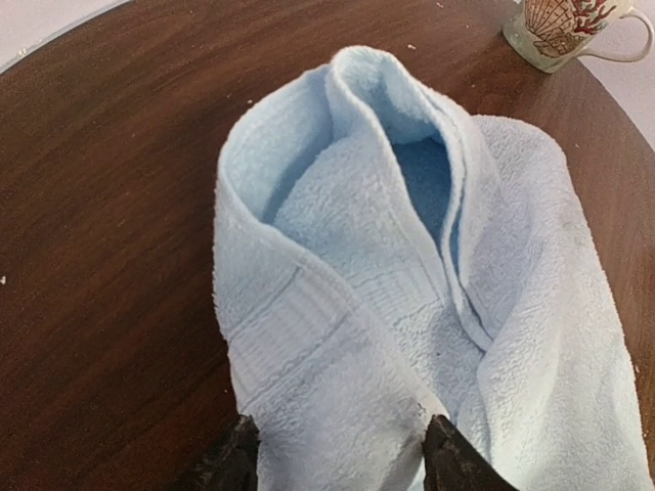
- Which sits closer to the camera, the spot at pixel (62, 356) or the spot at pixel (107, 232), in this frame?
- the spot at pixel (62, 356)
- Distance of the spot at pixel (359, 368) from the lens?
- about 9.5 cm
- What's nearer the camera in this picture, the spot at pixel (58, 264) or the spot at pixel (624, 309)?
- the spot at pixel (58, 264)
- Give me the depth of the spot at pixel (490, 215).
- about 15.2 cm
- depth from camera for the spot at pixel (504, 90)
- about 23.5 cm
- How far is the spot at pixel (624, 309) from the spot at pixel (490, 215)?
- about 16.4 cm
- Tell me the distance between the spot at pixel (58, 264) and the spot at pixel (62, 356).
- about 3.7 cm
